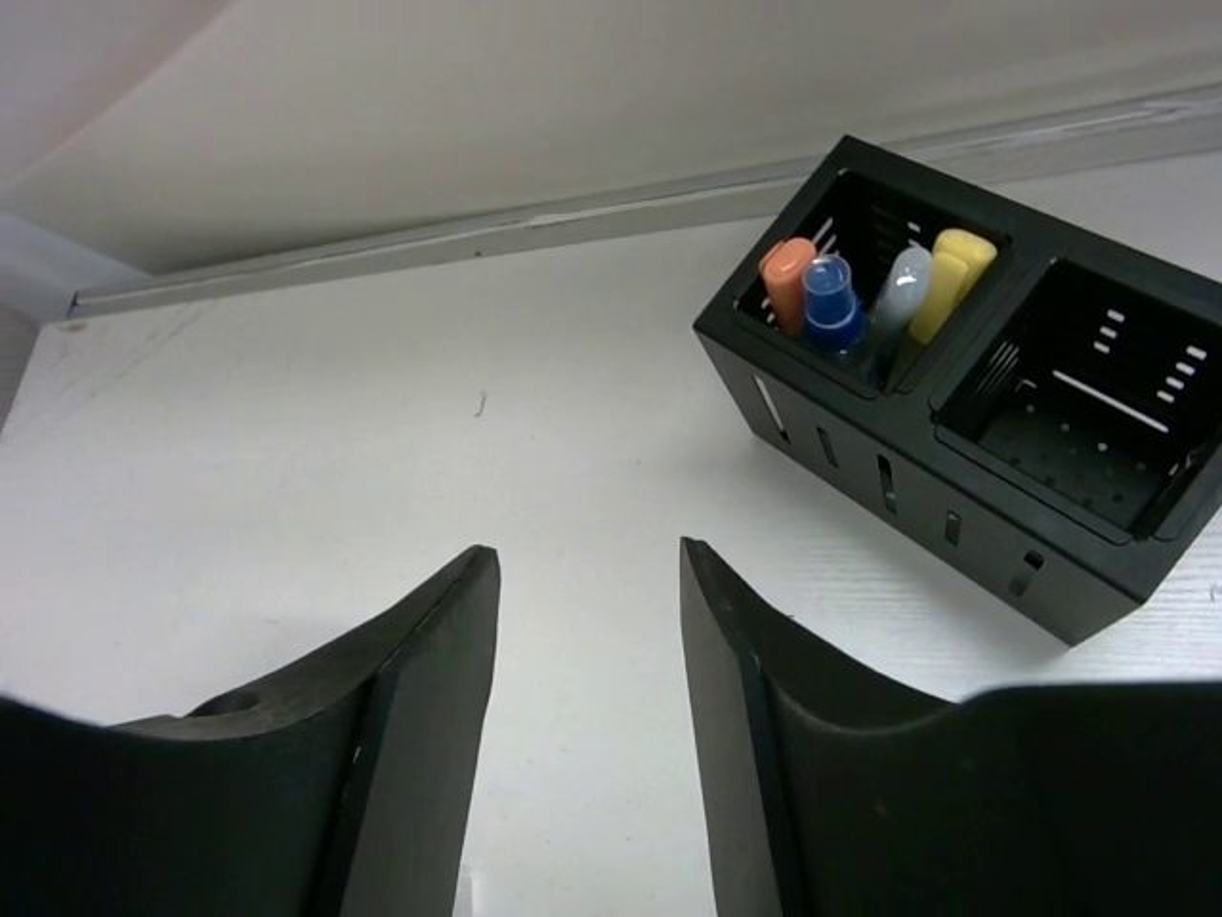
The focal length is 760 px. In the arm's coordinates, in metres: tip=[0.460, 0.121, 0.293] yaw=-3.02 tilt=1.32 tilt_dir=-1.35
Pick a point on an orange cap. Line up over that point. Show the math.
Orange cap: at (785, 268)
Spot straight below the gripper: (799, 707)
Offset right in the picture: about 0.035 m
Offset up in the picture: about 0.146 m
Picture right, in the arm's axes = (cos(yaw), sin(yaw)) = (cos(-3.02), sin(-3.02)) = (-0.993, -0.121)
Picture up, in the arm's axes = (-sin(yaw), cos(yaw)) = (0.121, -0.993)
Move = offset right * picture right + offset up * picture up = 0.035 * (-0.993, -0.121) + 0.146 * (0.121, -0.993) = (-0.017, -0.149) m
Goal = tip + move = (0.460, 0.121) + (-0.017, -0.149) = (0.443, -0.028) m
Length of the move = sqrt((-0.017)^2 + (-0.149)^2) = 0.150 m
Already lined up (within 0.02 m)? 0.150 >= 0.02, so no
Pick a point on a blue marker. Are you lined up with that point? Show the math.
Blue marker: at (827, 306)
Spot straight below the gripper: (799, 707)
Offset right in the picture: about 0.048 m
Offset up in the picture: about 0.125 m
Picture right, in the arm's axes = (cos(yaw), sin(yaw)) = (cos(-3.02), sin(-3.02)) = (-0.993, -0.121)
Picture up, in the arm's axes = (-sin(yaw), cos(yaw)) = (0.121, -0.993)
Move = offset right * picture right + offset up * picture up = 0.048 * (-0.993, -0.121) + 0.125 * (0.121, -0.993) = (-0.033, -0.130) m
Goal = tip + move = (0.460, 0.121) + (-0.033, -0.130) = (0.427, -0.009) m
Length of the move = sqrt((-0.033)^2 + (-0.130)^2) = 0.134 m
Lined up (within 0.02 m)? 0.134 >= 0.02, so no
